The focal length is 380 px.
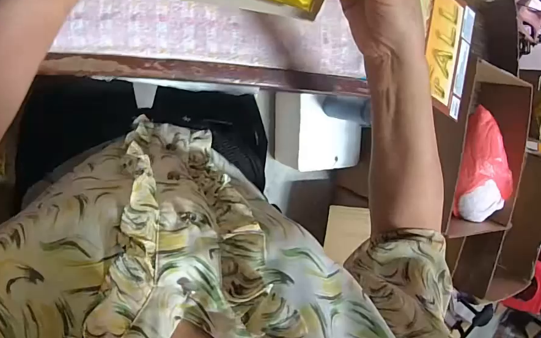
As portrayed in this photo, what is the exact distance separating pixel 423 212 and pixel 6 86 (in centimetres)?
41.7

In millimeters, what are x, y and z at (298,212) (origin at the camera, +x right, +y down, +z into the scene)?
(98, 145, 1276)

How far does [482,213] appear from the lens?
40.80 inches

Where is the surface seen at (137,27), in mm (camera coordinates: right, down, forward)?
(-131, -144, 347)

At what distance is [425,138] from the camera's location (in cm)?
34.2

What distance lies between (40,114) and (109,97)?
11.4cm

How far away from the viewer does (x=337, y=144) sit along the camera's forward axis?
1.16m

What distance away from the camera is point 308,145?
3.661 ft

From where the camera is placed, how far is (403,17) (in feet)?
0.90

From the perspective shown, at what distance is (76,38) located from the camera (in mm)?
320

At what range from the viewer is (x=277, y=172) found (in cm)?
125.0

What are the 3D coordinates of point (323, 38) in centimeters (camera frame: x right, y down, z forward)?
(7.1, -15.4, 44.2)

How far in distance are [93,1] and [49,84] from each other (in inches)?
8.07

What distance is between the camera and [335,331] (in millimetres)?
239

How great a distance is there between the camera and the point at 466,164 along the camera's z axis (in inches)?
39.55
